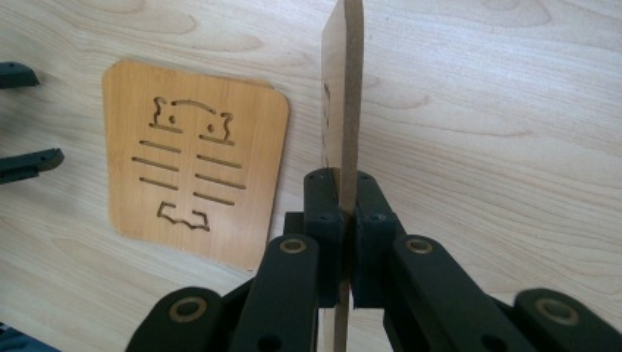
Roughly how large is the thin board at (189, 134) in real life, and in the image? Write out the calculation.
Real span ~ 13.7 cm
Endpoints: (171, 245), (199, 74)
Span in the image = sqrt((199 - 171)**2 + (245 - 74)**2) = 173 px
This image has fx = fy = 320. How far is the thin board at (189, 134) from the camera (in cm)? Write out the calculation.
Depth = focal length * real span / span in the image = 320 * 13.7 / 173 = 25.3 cm
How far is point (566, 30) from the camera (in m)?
0.181
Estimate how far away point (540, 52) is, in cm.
18.6
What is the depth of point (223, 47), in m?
0.222
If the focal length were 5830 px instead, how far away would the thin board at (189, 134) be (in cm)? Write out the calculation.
Depth = focal length * real span / span in the image = 5830 * 13.7 / 173 = 461.7 cm
